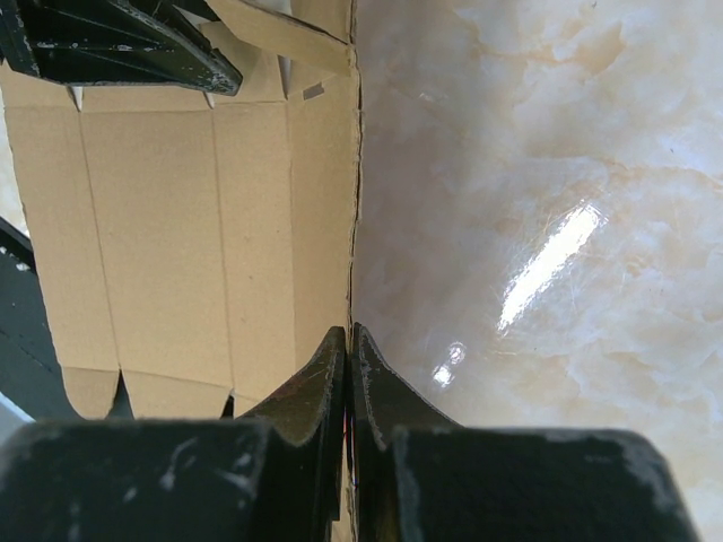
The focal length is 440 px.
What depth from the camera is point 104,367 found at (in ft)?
1.00

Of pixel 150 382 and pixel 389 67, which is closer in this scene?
pixel 389 67

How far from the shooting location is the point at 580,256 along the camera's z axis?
0.705ft

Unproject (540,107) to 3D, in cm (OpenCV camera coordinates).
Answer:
(8.2, -7.6, 20.1)

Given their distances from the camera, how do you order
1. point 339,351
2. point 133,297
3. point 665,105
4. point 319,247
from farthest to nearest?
point 133,297
point 319,247
point 665,105
point 339,351

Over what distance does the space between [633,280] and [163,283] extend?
262 millimetres

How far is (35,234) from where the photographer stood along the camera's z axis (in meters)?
0.29

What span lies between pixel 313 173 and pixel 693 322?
0.20 metres

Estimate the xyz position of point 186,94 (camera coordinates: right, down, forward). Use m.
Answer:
(-0.094, -0.097, 0.237)

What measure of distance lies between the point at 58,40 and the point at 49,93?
0.381 ft

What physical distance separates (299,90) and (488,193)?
0.351 ft

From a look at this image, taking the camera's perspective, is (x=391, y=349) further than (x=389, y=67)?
Yes

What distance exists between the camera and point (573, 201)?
208 millimetres

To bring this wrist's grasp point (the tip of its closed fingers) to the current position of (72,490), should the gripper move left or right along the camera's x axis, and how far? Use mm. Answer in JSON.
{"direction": "left", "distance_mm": 16}

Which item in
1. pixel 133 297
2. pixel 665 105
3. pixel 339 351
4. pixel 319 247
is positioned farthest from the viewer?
pixel 133 297

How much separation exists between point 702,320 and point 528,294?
8.0 centimetres

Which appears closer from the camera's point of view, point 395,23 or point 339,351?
point 339,351

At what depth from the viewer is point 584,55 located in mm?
191

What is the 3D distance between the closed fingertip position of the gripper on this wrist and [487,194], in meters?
0.11

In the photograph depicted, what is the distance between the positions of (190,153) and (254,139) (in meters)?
0.04

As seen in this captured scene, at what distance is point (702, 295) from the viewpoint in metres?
0.21

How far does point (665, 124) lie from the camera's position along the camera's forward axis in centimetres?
19.0

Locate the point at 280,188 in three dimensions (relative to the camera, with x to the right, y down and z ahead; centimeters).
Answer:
(-4.3, -4.7, 23.9)

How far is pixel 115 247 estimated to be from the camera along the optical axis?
277mm

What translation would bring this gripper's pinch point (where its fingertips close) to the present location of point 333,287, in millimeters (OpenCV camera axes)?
(-12, -13, 98)

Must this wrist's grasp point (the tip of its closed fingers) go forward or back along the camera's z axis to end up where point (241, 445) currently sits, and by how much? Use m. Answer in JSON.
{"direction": "back", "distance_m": 0.117}

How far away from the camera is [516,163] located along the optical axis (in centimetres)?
21.0
